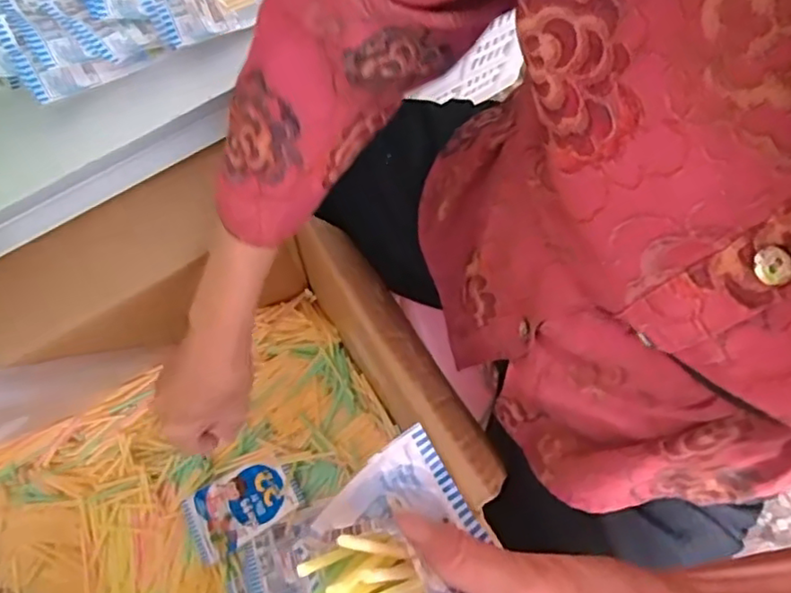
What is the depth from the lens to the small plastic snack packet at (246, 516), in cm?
58.5
